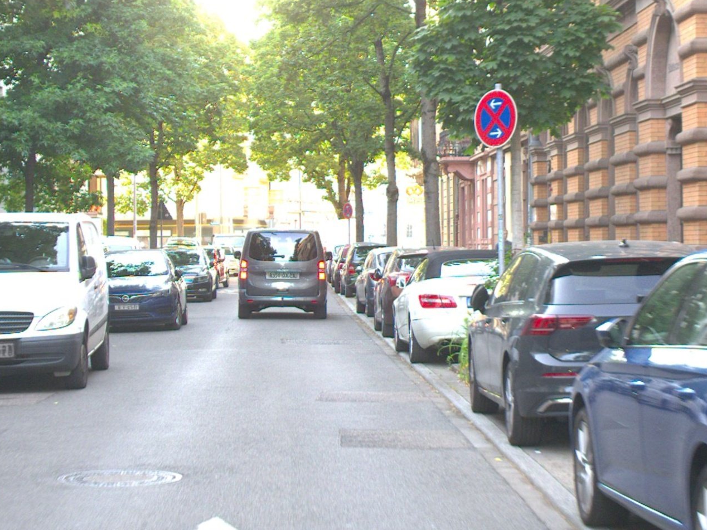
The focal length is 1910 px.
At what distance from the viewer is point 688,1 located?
30.2 m

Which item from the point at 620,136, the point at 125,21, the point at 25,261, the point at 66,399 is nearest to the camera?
the point at 66,399

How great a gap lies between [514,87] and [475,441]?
6260 mm

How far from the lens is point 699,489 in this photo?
24.8ft

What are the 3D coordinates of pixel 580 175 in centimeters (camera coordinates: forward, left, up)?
(4519, -535, 211)

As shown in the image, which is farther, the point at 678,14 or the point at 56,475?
the point at 678,14

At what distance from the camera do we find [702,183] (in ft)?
96.4

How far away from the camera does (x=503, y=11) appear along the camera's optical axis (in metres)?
20.6

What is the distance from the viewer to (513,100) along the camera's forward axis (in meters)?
19.7

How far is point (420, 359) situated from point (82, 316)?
6887 millimetres

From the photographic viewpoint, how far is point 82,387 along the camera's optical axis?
19707 mm

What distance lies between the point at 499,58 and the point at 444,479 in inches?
378

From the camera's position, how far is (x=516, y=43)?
2029cm

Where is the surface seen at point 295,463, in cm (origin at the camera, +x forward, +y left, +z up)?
(1277, 39, -132)

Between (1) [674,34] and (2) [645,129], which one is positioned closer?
(1) [674,34]

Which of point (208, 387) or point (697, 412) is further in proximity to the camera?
point (208, 387)

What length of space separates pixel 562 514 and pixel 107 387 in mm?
9640

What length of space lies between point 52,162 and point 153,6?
139 inches

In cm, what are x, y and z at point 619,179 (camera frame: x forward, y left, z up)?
(3889, -540, 172)

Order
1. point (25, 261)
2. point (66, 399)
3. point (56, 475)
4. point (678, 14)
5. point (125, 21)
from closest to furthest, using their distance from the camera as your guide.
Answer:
point (56, 475) → point (66, 399) → point (25, 261) → point (678, 14) → point (125, 21)

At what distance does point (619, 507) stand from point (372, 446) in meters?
4.53

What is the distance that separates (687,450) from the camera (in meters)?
7.97

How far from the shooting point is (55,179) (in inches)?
1477
